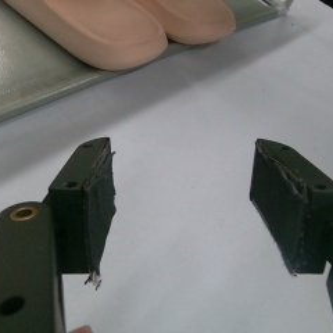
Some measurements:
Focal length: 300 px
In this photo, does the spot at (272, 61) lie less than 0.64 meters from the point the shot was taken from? yep
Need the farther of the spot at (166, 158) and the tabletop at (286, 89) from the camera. the tabletop at (286, 89)
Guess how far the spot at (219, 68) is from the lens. approximately 0.322 meters
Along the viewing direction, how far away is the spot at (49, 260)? approximately 0.060 meters
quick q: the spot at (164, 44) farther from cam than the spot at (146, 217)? yep
